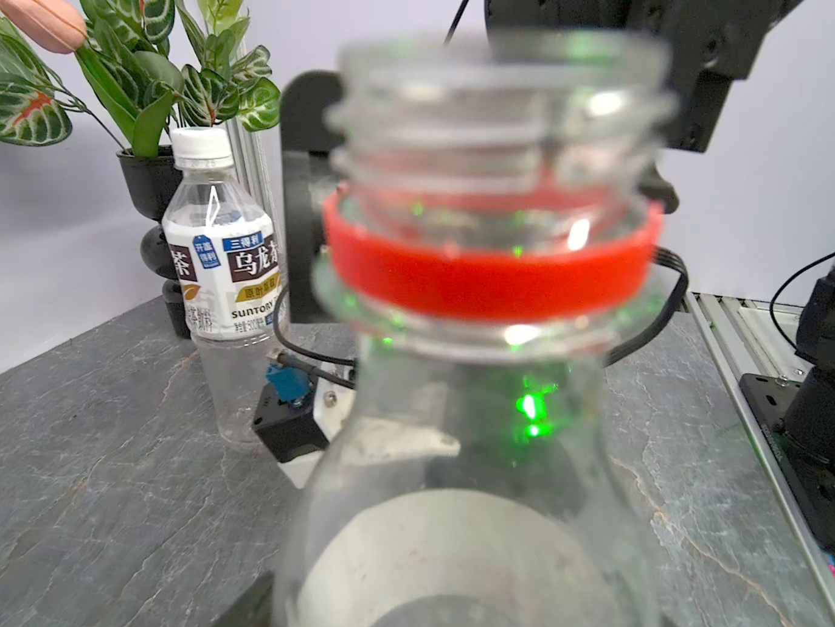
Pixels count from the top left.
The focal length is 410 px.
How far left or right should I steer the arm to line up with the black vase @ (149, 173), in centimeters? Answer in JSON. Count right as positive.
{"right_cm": -26.1}
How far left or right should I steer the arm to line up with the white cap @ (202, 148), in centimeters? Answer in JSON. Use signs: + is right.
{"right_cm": -13.4}
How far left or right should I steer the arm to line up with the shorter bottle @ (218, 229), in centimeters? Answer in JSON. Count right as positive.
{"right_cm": -13.1}
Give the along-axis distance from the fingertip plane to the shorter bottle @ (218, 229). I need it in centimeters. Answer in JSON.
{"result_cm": 19.4}
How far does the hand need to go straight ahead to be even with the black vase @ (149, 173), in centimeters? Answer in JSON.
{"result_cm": 34.7}
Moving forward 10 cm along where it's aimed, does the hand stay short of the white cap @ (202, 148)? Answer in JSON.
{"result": true}
